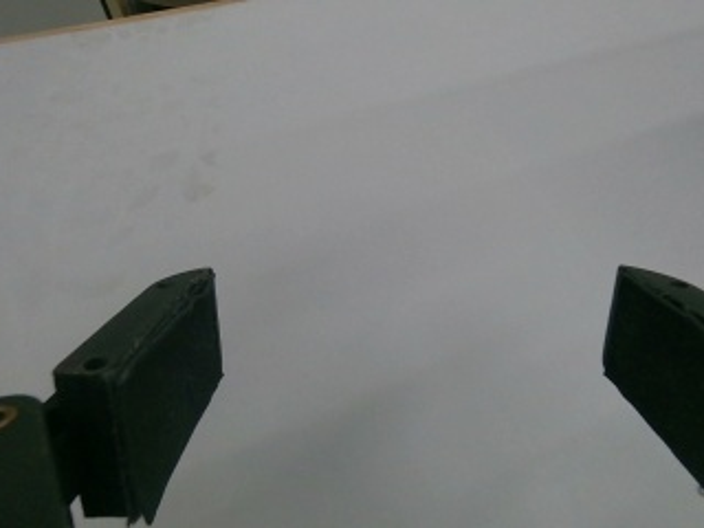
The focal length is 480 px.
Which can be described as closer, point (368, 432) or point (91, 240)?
point (368, 432)

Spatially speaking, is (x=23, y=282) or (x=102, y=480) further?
(x=23, y=282)

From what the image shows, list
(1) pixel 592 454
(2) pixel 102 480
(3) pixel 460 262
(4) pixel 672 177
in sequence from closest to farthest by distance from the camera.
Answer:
(2) pixel 102 480
(1) pixel 592 454
(3) pixel 460 262
(4) pixel 672 177

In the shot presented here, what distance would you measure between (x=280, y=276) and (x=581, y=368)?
105 mm

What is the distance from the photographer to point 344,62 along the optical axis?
0.269 m

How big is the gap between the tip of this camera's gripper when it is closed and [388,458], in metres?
0.050

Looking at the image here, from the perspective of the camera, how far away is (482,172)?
0.207 meters

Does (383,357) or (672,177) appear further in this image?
(672,177)

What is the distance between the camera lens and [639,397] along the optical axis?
87 mm

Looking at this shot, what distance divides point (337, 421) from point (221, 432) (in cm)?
3.4

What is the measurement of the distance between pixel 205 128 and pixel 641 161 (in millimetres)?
203

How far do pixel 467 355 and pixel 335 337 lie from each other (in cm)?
4.3

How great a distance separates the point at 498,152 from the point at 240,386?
150 mm

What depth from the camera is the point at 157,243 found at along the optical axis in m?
0.186

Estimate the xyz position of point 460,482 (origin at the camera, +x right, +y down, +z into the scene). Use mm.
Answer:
(29, 59, 128)

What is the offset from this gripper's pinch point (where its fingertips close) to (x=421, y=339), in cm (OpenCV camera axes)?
(1.1, 1.7, 4.2)

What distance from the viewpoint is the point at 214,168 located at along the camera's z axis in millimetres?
214

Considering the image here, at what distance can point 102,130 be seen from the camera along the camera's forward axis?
235 mm

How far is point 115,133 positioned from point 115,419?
20.7 centimetres

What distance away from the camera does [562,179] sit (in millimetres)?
203

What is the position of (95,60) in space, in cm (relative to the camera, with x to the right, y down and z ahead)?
(-14.9, -11.9, 28.0)

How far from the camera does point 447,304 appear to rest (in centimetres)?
16.4

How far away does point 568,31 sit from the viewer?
28.7cm

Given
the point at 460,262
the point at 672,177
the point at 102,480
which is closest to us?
the point at 102,480

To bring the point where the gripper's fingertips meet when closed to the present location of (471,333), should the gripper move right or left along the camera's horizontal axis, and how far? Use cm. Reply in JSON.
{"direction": "right", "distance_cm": 2.8}

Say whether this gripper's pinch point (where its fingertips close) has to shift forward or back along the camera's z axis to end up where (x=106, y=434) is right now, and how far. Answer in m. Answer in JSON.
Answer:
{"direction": "back", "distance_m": 0.050}

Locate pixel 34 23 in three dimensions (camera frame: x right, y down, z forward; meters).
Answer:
(-0.692, -0.525, 1.046)
